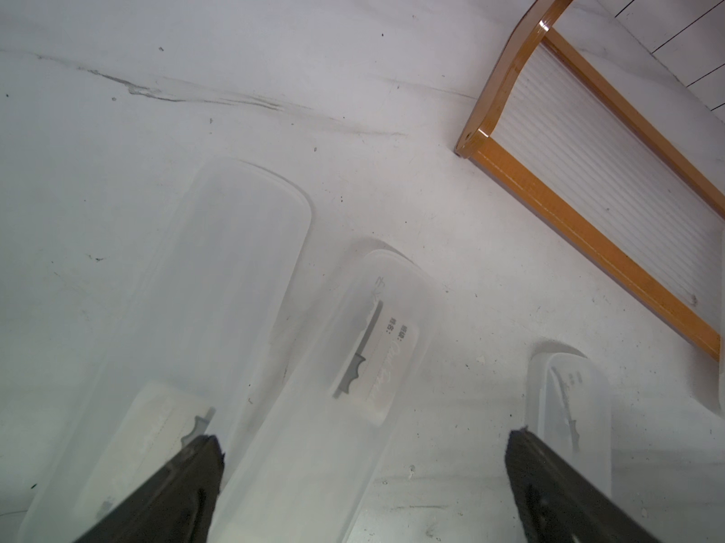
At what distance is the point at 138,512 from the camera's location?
2.51 inches

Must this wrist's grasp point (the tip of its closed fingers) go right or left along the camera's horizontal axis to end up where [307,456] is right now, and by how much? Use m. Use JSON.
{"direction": "left", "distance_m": 0.031}

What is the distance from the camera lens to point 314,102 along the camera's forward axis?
23.1cm

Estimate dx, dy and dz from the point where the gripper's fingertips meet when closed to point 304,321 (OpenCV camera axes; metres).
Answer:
(-0.035, -0.019, 0.106)

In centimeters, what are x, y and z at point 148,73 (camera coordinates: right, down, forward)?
(-13.9, -12.1, 19.3)

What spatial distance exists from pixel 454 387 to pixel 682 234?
32.9 cm

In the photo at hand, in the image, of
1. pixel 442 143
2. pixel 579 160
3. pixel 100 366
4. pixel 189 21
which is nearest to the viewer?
pixel 100 366

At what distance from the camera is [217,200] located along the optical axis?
0.194 metres

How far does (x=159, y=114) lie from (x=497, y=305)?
280 mm

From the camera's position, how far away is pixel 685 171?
36.2 centimetres

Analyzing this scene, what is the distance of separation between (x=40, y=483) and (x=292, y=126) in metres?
0.237

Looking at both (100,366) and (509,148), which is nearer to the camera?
(100,366)

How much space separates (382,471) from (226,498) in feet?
0.314

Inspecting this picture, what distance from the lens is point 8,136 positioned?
0.532 ft

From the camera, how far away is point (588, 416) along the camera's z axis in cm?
27.1

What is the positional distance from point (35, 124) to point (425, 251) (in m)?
0.257

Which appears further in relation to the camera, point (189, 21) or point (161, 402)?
point (189, 21)

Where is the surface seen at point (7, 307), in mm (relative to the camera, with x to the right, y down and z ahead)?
(-183, 18, 150)

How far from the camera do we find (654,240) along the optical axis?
0.327 metres

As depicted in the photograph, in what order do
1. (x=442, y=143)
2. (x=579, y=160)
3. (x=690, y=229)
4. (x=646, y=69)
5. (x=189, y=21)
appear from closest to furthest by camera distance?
1. (x=189, y=21)
2. (x=442, y=143)
3. (x=579, y=160)
4. (x=690, y=229)
5. (x=646, y=69)

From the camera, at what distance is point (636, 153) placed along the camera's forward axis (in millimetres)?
347

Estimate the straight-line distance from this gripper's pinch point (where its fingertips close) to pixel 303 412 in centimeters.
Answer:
10.7

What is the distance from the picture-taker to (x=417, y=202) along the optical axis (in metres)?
0.248

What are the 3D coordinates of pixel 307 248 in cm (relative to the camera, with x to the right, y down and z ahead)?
(-3.8, -1.5, 21.0)

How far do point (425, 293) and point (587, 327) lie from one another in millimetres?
171

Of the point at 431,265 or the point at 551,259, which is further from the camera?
the point at 551,259

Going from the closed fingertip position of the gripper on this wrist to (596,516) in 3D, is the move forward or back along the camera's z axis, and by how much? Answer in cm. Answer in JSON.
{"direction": "back", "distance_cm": 3.3}
